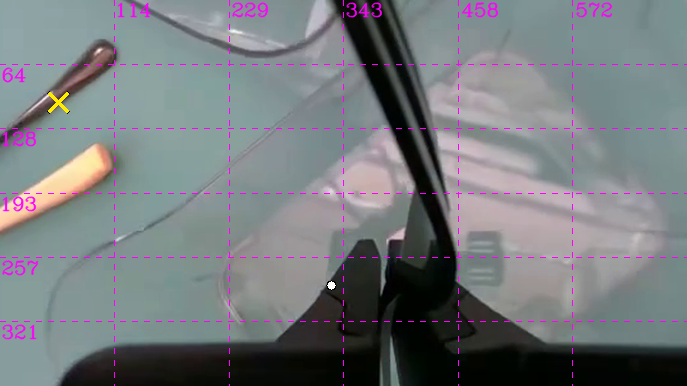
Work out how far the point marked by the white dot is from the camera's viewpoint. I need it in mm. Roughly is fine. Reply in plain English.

That's 76 millimeters.

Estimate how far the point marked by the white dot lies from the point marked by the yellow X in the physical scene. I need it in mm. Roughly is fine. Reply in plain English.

That's roughly 291 millimeters.

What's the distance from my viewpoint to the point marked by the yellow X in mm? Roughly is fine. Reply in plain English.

Roughly 279 millimeters from the viewpoint.

